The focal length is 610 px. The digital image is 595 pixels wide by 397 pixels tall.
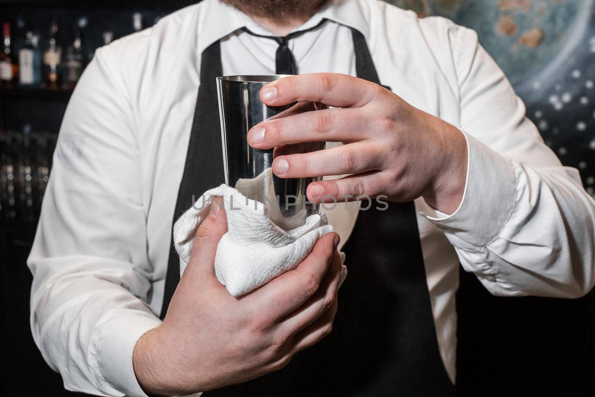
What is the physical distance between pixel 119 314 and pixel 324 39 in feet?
2.19

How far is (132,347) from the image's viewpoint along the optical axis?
2.74ft

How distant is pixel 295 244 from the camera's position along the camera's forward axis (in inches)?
24.8

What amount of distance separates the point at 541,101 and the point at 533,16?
365mm

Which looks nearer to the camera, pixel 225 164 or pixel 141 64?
pixel 225 164

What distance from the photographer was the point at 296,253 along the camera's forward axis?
64 cm

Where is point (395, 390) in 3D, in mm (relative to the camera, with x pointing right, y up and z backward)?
(182, -357, -1131)

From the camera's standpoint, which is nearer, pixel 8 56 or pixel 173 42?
pixel 173 42

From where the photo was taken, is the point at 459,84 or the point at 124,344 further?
the point at 459,84

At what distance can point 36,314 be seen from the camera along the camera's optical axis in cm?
101

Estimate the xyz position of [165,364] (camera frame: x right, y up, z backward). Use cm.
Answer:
(-17, -21, -77)

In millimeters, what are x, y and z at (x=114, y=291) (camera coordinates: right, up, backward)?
(-288, -146, -951)

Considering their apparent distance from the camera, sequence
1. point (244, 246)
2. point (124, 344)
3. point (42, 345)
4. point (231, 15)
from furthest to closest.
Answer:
point (231, 15)
point (42, 345)
point (124, 344)
point (244, 246)

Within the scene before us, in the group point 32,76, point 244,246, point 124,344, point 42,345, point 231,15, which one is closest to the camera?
point 244,246

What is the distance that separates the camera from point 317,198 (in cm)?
62

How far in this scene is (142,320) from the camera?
88 centimetres

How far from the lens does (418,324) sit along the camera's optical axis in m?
1.15

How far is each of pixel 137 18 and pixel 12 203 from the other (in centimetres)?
104

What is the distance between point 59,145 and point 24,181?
1.72m

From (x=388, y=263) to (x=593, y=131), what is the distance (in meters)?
1.92

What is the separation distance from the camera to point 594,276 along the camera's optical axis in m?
1.05

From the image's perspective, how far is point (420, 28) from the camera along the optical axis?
1.24 metres

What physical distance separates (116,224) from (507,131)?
729 millimetres
